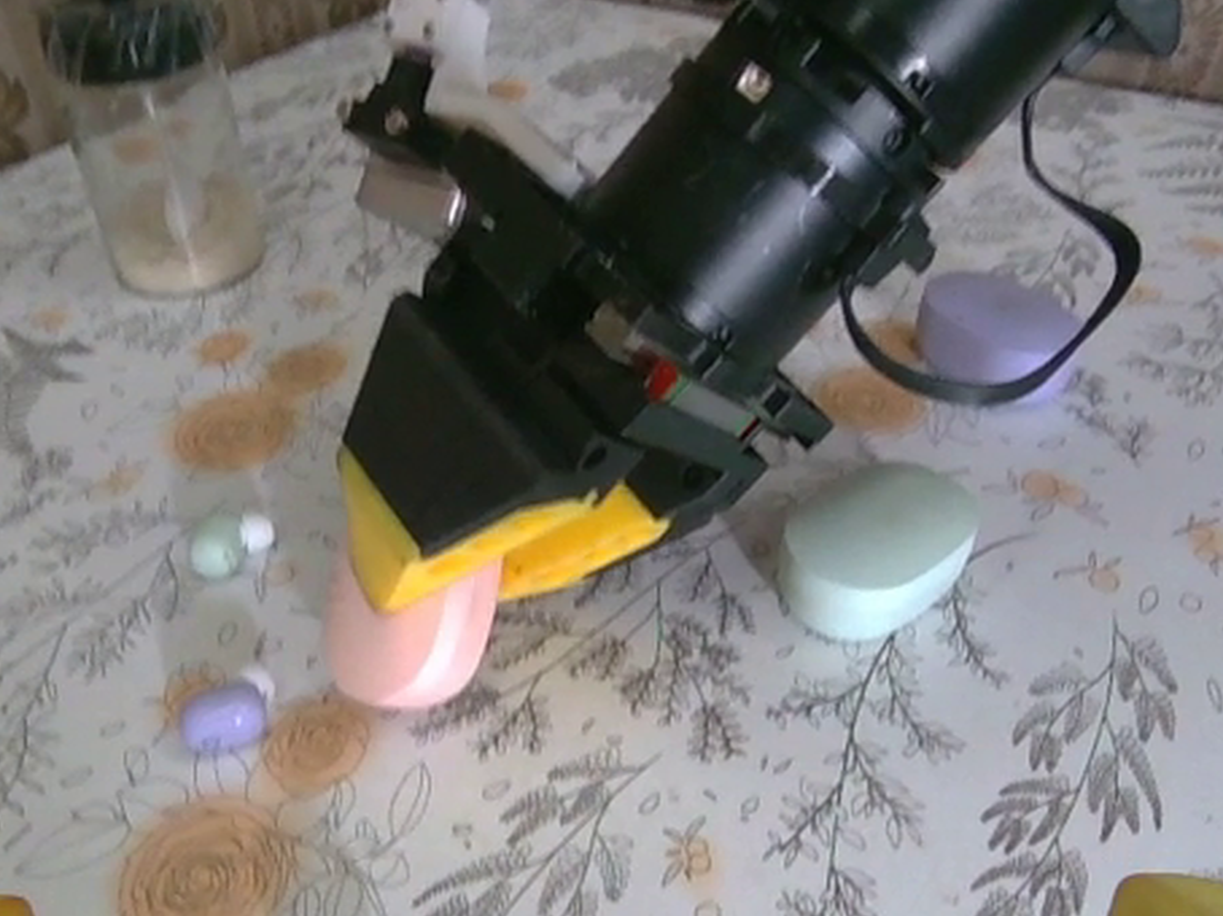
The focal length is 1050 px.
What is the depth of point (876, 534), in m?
0.278
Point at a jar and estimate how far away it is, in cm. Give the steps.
Position in the image: (130, 41)
Endpoints: (73, 153), (233, 113)
Apparent span = sqrt((233 - 73)^2 + (153 - 113)^2) = 165 px
Real span: about 6.2 cm
Distance from the camera = focal length * real span / apparent span = 1050 * 6.2 / 165 = 39.5 cm
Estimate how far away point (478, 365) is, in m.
0.221
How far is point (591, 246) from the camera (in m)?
0.198
